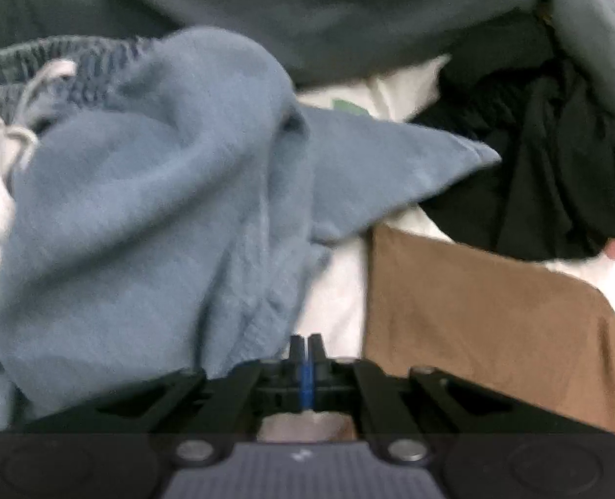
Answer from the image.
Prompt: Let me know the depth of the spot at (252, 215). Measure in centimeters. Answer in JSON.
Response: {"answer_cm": 15.1}

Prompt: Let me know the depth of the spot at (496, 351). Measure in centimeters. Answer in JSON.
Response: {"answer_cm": 21.6}

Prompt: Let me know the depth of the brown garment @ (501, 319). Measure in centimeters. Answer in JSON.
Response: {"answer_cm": 22.6}

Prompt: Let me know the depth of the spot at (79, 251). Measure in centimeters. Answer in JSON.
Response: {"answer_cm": 10.3}

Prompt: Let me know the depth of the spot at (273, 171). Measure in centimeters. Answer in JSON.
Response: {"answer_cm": 16.2}

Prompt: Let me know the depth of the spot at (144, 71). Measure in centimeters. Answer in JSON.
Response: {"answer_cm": 13.3}

